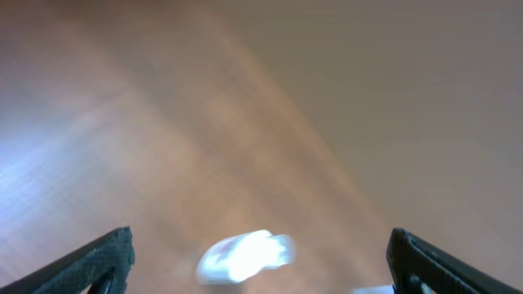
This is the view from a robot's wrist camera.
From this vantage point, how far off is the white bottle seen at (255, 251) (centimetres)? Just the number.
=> 29
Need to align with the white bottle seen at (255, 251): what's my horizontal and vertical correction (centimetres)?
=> 1 to the left, then 16 down
